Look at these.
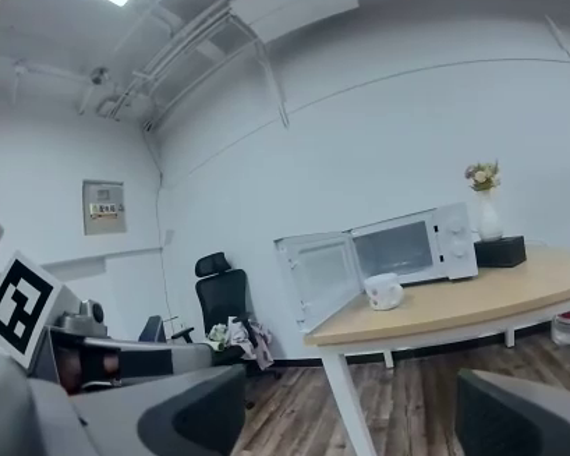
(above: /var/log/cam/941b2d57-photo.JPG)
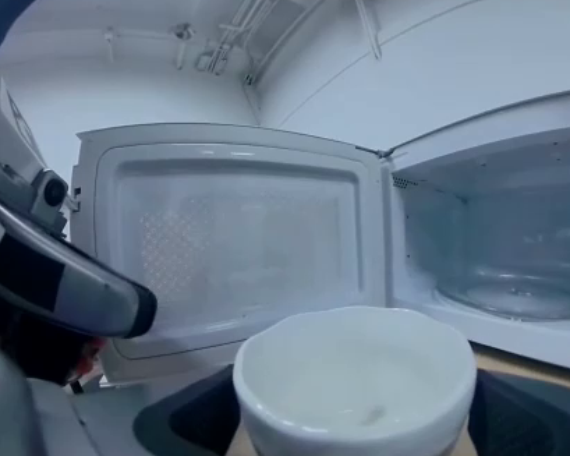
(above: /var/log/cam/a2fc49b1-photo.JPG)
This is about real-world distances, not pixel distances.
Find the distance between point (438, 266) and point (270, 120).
approx. 2.53m
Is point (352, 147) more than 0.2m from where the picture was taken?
yes
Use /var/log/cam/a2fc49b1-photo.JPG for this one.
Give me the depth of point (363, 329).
approx. 0.11m
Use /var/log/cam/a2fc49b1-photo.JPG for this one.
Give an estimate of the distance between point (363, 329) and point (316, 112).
approx. 1.86m
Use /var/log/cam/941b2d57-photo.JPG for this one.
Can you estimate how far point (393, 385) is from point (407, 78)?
approx. 2.26m
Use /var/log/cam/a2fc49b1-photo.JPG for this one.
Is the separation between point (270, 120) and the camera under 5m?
yes
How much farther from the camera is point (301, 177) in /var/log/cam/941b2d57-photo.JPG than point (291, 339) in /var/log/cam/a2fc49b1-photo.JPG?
1.59m
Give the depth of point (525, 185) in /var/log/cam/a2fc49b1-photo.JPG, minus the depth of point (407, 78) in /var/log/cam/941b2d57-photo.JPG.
-1.10m
